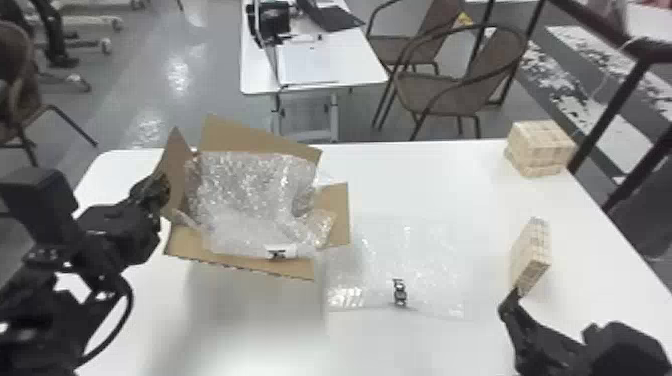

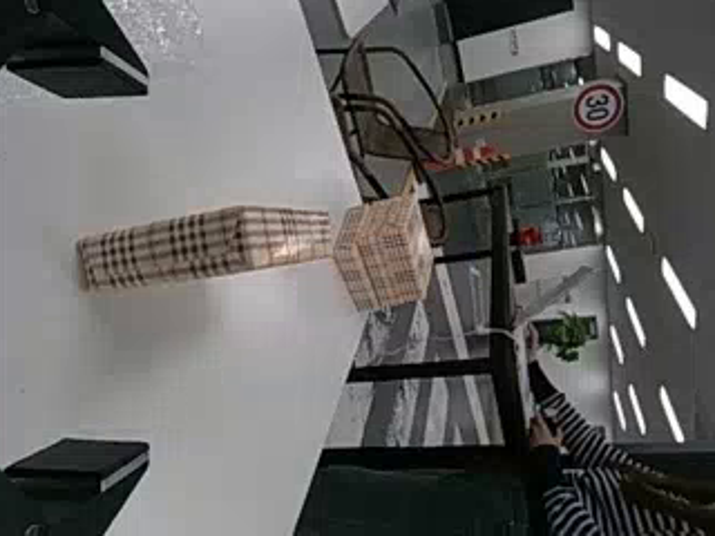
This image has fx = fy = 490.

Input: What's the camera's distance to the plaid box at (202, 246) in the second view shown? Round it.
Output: 23 cm
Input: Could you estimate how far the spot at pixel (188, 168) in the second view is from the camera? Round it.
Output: 36 cm
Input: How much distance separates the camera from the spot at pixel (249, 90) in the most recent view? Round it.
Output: 46 cm
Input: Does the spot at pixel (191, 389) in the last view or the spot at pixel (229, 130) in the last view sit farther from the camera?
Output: The spot at pixel (229, 130) in the last view
